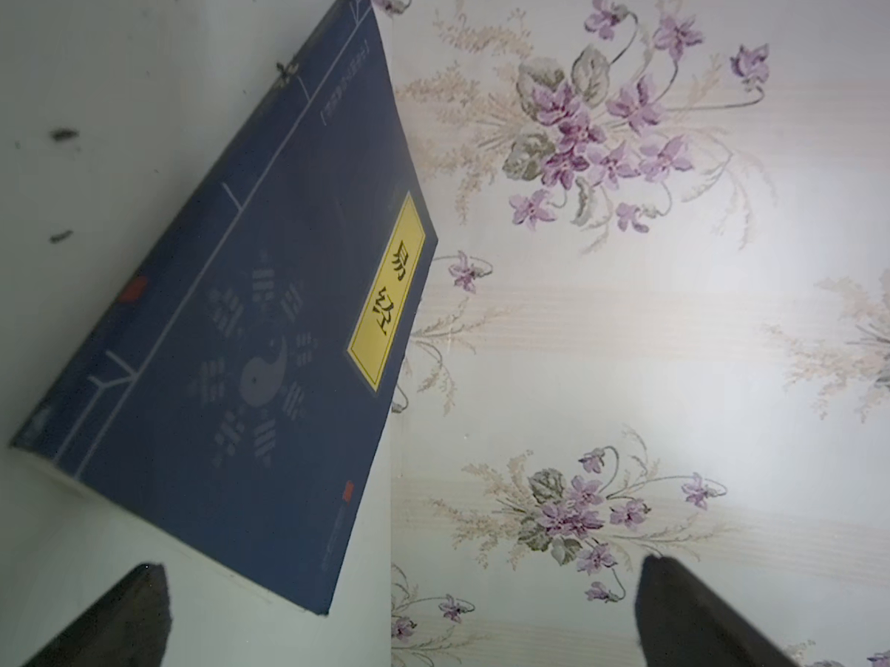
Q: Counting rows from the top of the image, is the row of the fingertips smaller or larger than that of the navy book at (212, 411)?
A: larger
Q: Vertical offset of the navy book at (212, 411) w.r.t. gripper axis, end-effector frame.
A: up by 0.3 inches
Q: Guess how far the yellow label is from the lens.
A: 8.7 inches
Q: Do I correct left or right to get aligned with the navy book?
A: left
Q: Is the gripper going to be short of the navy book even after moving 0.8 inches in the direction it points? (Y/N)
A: Y
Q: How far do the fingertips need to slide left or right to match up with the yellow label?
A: left by 0.5 inches
